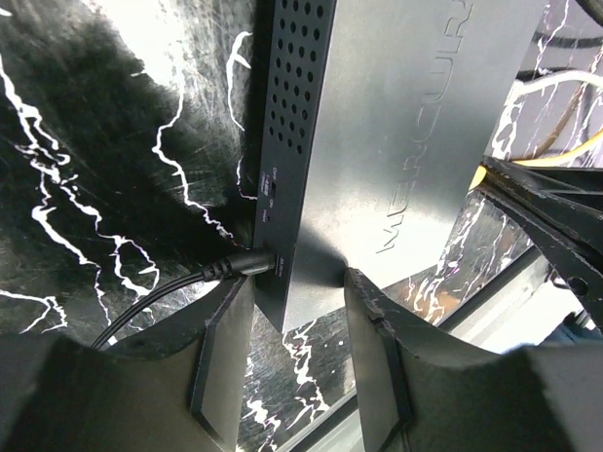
Query: what depth is point x=441, y=110 at
Result: 12.6 centimetres, roughly.
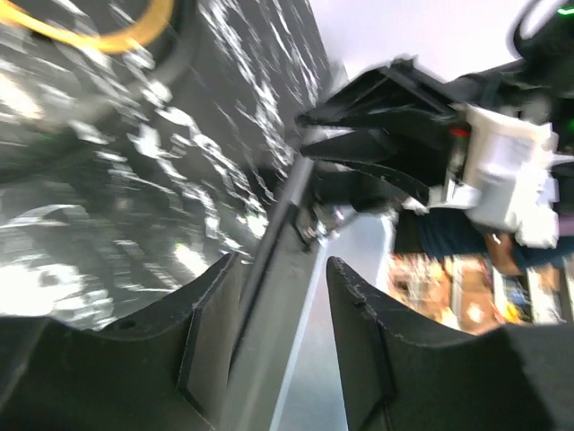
Query: what depth is point x=47, y=34 at
Result: 21.3 centimetres, roughly.
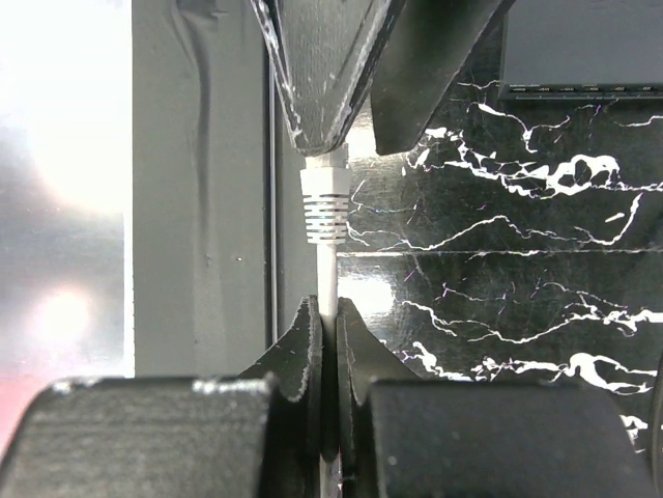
Query: what depth is point x=282, y=131 at
Result: 31.7 centimetres, roughly.
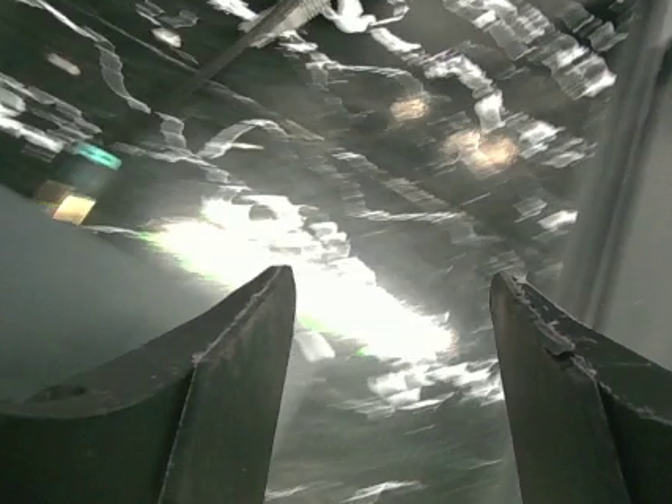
Query: what depth is point x=103, y=43 at
Result: 30.0 centimetres, roughly.
